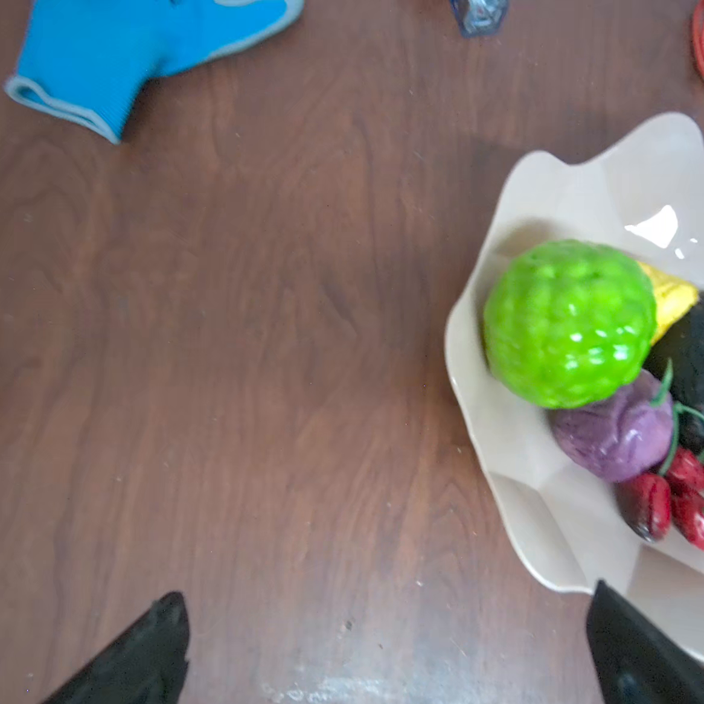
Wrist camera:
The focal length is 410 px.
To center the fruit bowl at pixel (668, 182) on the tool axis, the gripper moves 16.9 cm to the right and 7.4 cm up.
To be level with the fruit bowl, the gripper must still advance 20.2 cm.
